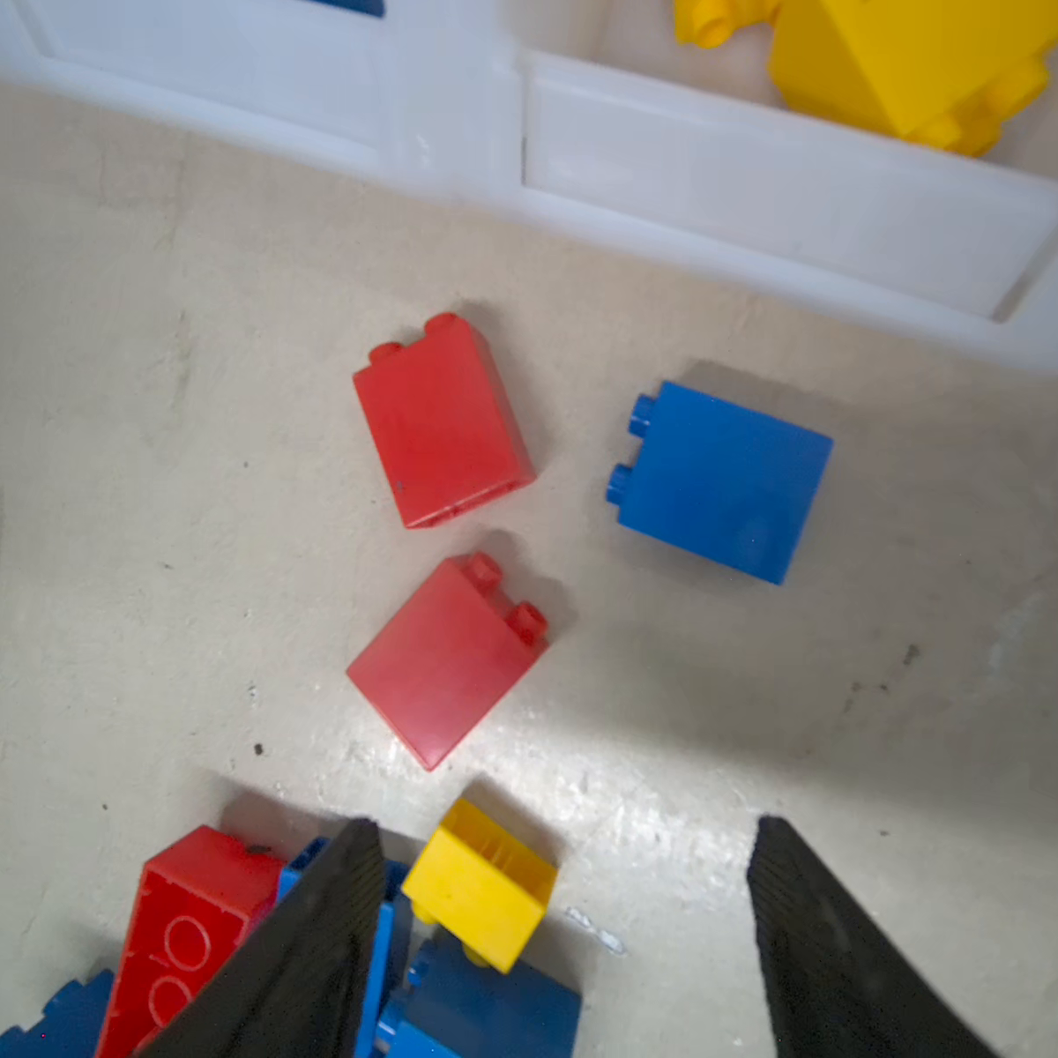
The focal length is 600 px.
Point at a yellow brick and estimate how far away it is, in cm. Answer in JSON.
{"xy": [480, 887], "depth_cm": 14.2}
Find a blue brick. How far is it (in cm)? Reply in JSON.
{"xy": [720, 482], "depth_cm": 13.0}
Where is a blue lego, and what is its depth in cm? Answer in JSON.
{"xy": [462, 1011], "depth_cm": 13.6}
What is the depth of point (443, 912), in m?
0.144
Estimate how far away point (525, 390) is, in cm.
15.4
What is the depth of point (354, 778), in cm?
16.5
